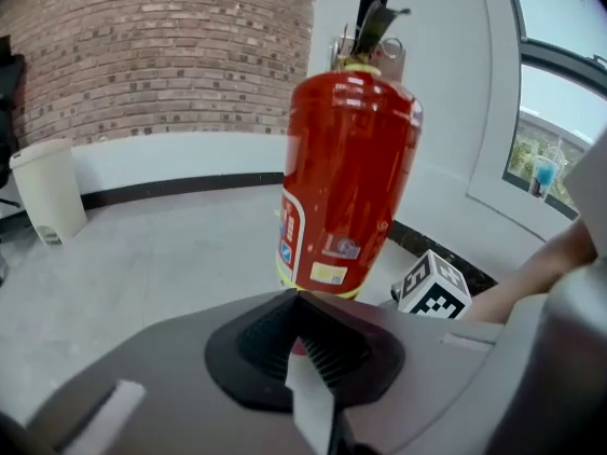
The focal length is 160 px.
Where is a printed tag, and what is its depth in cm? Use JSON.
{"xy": [331, 275], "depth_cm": 14.9}
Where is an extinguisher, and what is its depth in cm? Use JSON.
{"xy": [355, 123], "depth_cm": 9.9}
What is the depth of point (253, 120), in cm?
93.1
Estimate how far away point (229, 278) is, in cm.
40.1
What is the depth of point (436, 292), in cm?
12.9
